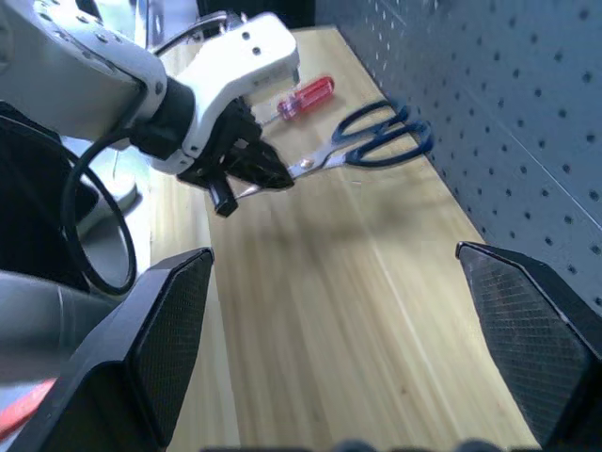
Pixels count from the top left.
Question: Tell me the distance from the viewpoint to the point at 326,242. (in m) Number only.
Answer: 0.319

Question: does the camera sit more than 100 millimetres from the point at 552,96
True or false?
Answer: True.

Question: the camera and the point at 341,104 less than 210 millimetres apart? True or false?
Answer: False.

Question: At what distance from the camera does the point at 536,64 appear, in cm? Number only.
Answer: 24.0

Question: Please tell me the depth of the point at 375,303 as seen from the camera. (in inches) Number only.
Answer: 11.2

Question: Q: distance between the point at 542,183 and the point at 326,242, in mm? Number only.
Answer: 166

